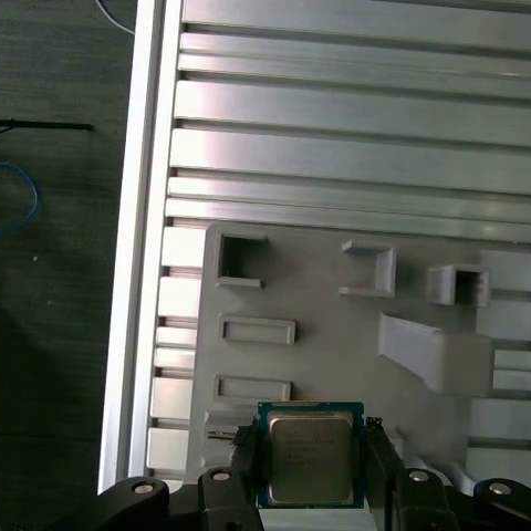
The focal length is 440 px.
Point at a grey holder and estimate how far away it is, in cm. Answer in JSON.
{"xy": [454, 362], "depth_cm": 20.3}
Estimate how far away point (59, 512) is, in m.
1.18
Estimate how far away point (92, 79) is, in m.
1.22
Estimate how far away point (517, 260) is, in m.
0.35
